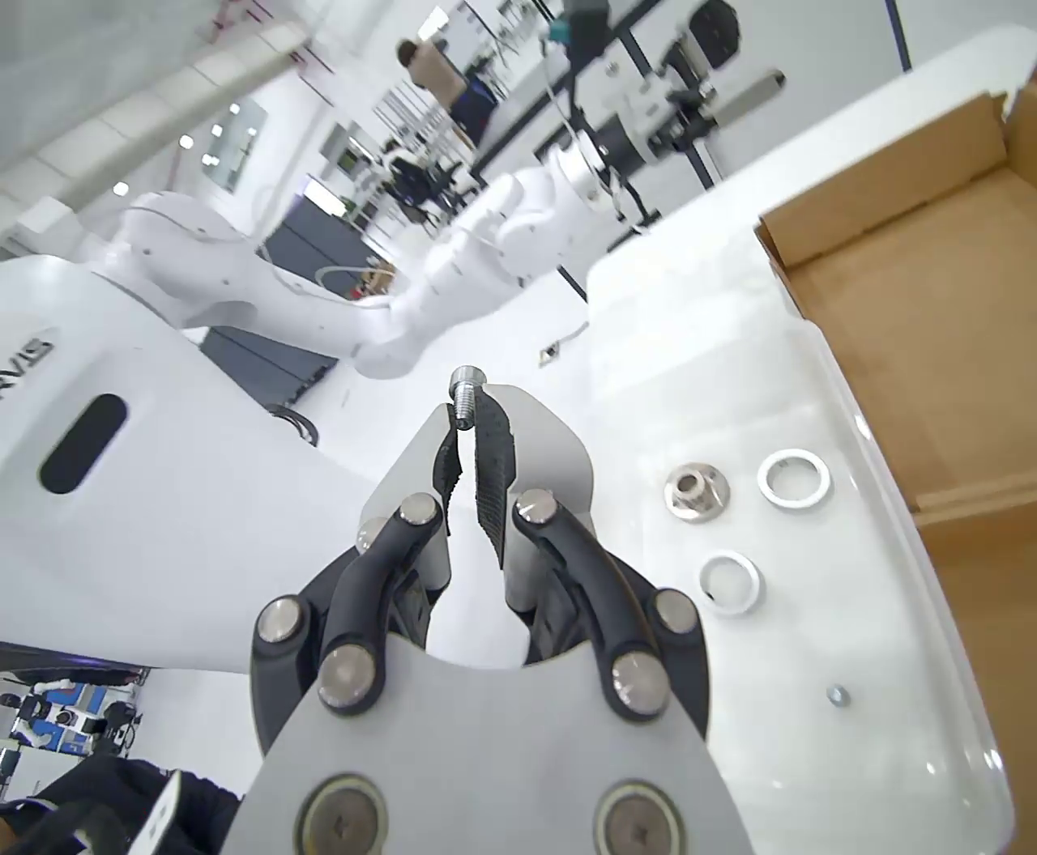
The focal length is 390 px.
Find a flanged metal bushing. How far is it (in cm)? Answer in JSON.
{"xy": [696, 491], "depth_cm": 33.3}
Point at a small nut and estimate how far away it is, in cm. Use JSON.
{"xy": [838, 695], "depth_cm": 21.9}
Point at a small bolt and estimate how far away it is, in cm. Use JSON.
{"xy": [465, 395], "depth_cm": 12.9}
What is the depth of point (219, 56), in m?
4.627
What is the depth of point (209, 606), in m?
0.293
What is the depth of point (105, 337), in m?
0.259
